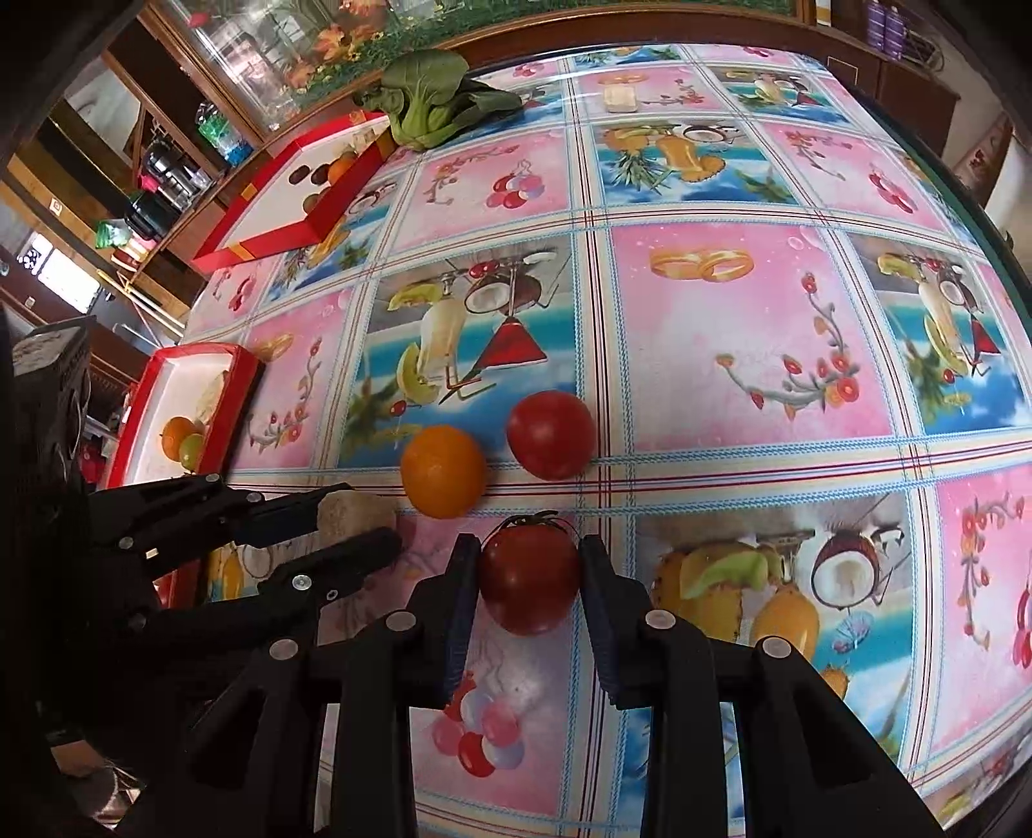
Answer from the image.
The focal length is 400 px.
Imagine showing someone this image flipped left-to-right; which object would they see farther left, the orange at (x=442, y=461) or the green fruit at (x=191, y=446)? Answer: the orange
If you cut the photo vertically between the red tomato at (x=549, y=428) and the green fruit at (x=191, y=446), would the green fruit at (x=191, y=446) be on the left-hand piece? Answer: yes
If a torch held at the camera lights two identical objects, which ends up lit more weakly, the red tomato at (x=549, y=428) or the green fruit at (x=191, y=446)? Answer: the green fruit
